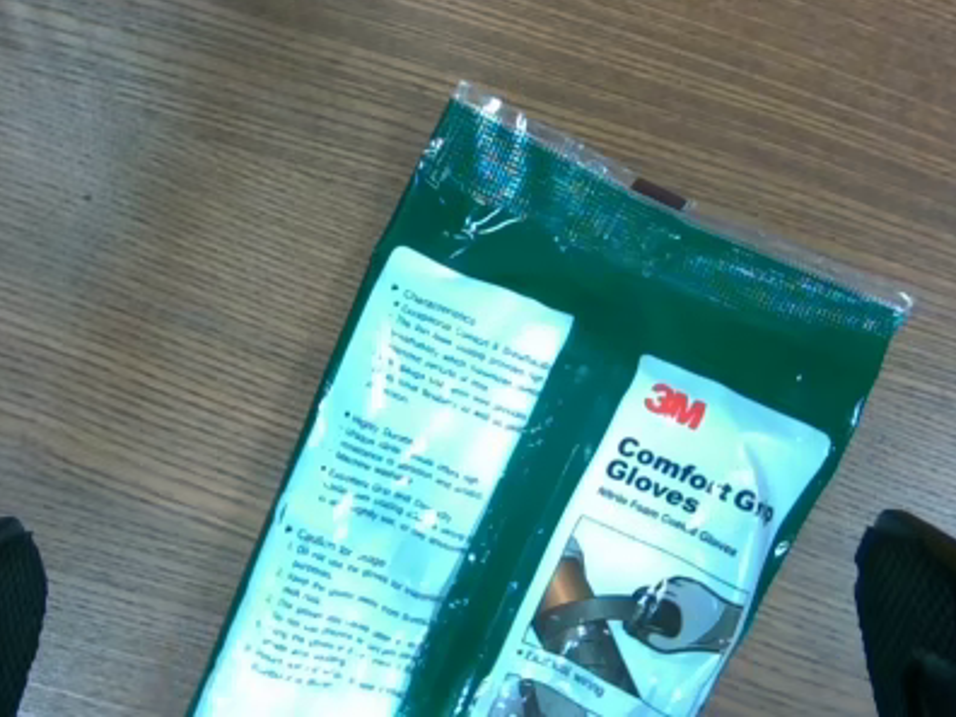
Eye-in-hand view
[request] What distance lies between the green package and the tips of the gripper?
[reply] 121 mm
